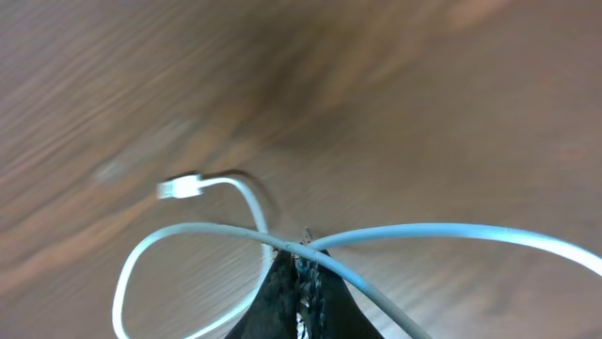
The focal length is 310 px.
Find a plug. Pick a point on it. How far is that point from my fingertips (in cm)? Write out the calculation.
Where the fingertips would meet: pixel (297, 280), depth ≈ 9.5 cm
Plug: pixel (181, 187), depth ≈ 21.7 cm
Forward = object depth − fingertip depth = 21.7 − 9.5 = 12.2 cm
Right of the fingertips ≈ -8.3 cm
Down from the fingertips ≈ -2.1 cm
Distance = √(forward² + right² + down²) = √(12.2² + (-8.3)² + (-2.1)²) = 14.9 cm
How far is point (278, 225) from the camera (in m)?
0.213
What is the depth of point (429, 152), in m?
0.212
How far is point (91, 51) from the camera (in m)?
0.224
